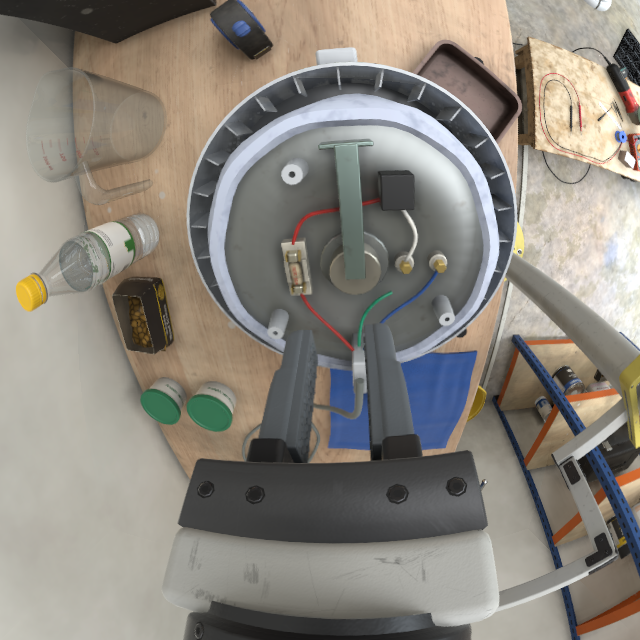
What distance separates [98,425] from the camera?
1.317ft

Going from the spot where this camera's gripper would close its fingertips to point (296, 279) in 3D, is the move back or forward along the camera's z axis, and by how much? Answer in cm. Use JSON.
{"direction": "forward", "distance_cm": 7.7}

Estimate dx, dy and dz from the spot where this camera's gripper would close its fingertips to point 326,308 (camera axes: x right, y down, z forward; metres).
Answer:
(-0.003, -0.018, 0.109)

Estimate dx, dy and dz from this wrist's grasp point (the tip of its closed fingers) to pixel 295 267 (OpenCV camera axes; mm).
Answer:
(-25, -44, 71)

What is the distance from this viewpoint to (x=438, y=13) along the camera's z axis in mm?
212

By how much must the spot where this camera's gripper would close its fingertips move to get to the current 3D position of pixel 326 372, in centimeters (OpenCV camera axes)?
(0.1, 7.0, 33.1)

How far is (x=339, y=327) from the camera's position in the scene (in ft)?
0.813

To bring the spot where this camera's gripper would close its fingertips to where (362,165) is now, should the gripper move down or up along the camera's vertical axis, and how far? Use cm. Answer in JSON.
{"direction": "up", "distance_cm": 10.3}

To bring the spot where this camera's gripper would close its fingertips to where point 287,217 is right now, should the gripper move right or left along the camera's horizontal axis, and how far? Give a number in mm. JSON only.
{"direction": "left", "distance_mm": 30}

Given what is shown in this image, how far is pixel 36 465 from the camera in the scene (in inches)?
10.15

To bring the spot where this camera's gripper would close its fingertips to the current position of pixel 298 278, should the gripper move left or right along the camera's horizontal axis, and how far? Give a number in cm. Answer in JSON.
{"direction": "left", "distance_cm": 2.3}

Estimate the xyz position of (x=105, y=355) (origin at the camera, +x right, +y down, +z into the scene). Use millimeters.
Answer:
(-366, 61, 437)

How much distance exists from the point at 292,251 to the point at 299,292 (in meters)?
0.030

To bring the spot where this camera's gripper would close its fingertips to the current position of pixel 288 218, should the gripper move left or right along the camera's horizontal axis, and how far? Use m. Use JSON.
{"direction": "left", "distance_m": 0.029}

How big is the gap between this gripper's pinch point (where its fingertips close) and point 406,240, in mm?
106

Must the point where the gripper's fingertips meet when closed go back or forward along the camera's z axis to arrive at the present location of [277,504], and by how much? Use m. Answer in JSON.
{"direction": "back", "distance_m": 0.071}

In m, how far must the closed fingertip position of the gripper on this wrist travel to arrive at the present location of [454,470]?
0.079

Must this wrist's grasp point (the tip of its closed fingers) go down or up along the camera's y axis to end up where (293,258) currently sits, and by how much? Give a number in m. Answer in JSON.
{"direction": "up", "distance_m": 0.049}
